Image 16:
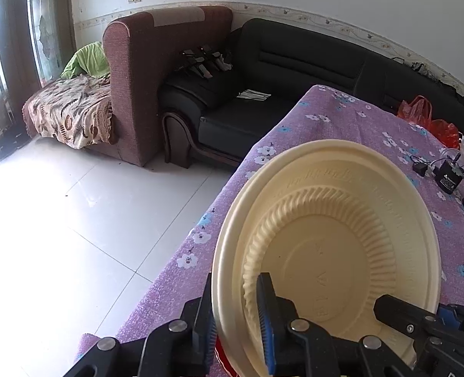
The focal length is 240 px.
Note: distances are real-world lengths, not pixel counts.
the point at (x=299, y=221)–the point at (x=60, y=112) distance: 187 cm
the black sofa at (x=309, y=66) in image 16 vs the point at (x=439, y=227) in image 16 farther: The black sofa at (x=309, y=66) in image 16
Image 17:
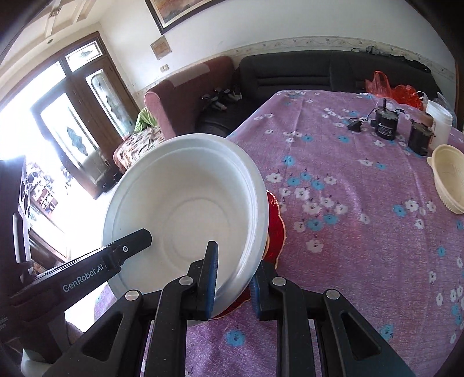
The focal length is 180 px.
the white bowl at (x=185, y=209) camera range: 18 cm
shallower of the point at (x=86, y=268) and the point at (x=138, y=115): The point at (x=86, y=268)
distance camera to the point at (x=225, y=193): 16 cm
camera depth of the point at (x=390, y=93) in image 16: 110 cm
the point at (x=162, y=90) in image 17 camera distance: 98 cm
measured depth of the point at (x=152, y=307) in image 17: 6 cm
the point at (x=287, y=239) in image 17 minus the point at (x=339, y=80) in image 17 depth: -67 cm
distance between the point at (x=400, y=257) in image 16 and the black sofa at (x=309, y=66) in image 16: 144 cm
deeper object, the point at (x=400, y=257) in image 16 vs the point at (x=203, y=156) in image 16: The point at (x=203, y=156) in image 16
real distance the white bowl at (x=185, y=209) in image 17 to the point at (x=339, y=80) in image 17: 141 cm
